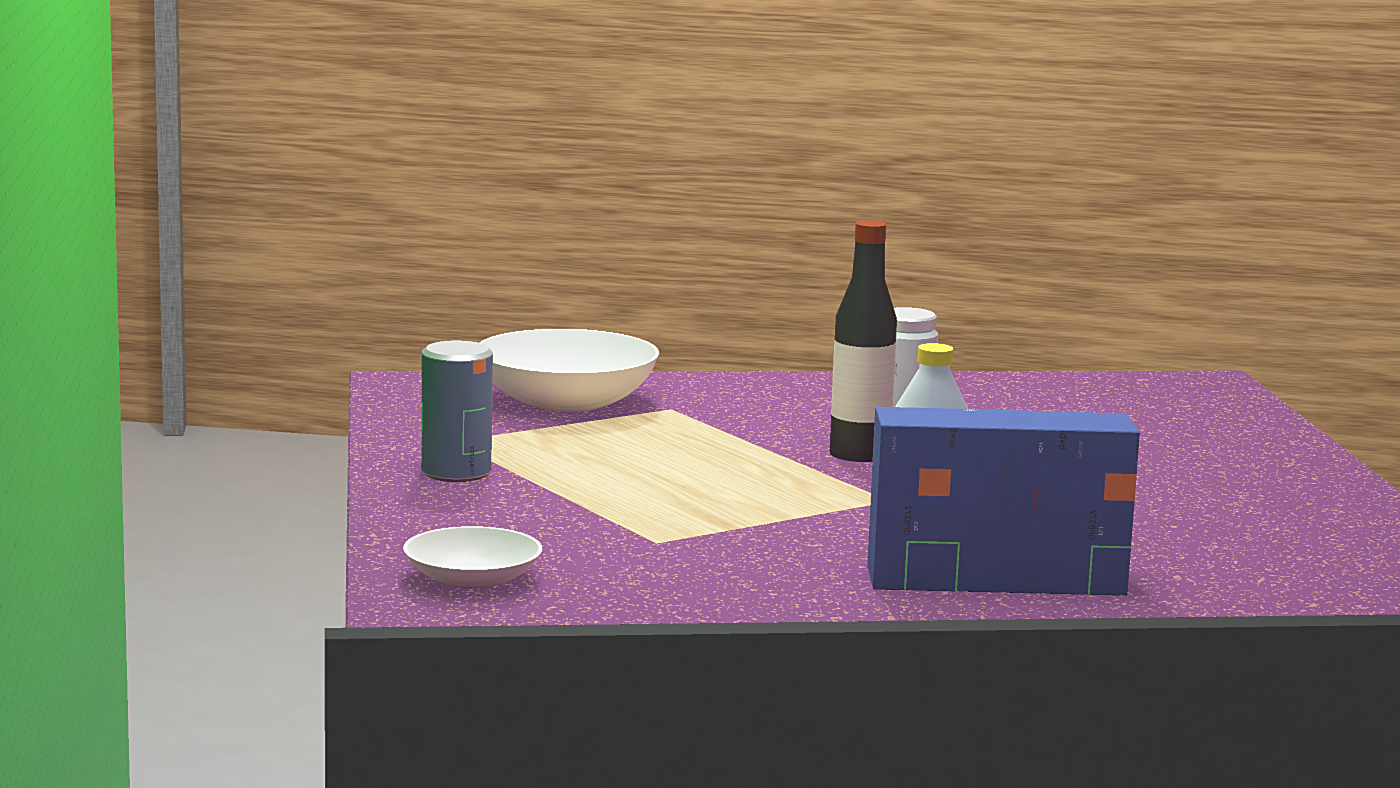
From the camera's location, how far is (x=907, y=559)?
2.185m

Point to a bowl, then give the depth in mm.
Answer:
(569, 358), 2815 mm

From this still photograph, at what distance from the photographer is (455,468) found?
2.445 m

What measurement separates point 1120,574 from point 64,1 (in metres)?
1.041

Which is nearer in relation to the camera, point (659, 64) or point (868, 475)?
point (868, 475)

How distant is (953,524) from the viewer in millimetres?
2178

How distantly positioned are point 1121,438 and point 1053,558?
116mm

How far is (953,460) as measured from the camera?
7.098 ft

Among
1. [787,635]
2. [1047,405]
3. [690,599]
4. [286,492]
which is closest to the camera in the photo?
[787,635]

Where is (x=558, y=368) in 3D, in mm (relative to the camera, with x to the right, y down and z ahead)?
(-151, -27, 2808)

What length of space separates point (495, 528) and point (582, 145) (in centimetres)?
327.9

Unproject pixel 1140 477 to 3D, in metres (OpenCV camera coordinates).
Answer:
(0.426, 0.081, 2.540)

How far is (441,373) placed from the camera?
242.4 cm

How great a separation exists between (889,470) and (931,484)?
0.037 metres

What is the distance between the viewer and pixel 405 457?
2.526 meters

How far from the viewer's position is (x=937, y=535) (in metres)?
2.180

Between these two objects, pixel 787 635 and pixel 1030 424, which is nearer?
pixel 787 635

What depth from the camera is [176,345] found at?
558.9 cm
